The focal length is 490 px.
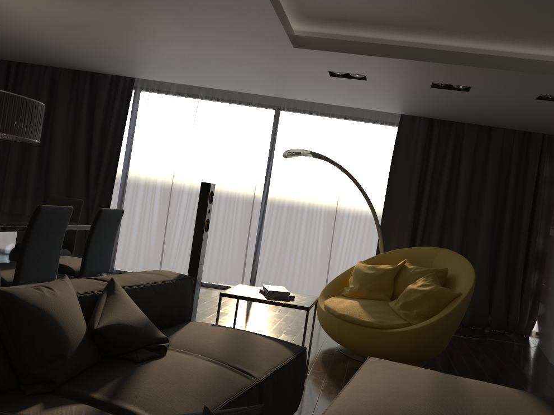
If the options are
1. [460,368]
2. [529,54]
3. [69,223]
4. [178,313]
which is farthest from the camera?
[69,223]

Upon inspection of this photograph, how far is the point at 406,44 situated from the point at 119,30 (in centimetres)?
250

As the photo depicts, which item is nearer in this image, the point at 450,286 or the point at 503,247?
the point at 450,286

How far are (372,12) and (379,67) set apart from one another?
0.72 meters

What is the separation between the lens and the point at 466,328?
233 inches

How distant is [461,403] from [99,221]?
3042 mm

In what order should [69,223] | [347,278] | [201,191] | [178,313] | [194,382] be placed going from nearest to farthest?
[194,382], [178,313], [201,191], [69,223], [347,278]

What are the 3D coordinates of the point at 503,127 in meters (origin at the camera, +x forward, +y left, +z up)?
(5.63, -2.70, 0.96)

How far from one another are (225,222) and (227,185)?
19.5 inches

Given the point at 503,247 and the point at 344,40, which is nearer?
the point at 344,40

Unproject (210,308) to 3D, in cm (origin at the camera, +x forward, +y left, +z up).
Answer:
(532, 70, -107)

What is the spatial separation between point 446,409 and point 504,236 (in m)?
4.35

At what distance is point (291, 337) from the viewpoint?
4.52m

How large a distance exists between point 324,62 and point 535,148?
122 inches

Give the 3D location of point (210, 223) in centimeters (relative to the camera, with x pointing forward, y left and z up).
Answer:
(662, 87, -21)

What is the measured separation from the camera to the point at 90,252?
4.05 metres

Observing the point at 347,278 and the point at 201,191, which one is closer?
the point at 201,191

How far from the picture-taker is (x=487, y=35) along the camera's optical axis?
11.7 feet

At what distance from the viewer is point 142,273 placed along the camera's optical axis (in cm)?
296

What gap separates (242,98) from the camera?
6594 millimetres

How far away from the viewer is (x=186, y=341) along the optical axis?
2.52 metres

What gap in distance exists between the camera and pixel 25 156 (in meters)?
6.70

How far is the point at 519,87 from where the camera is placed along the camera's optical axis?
4087mm
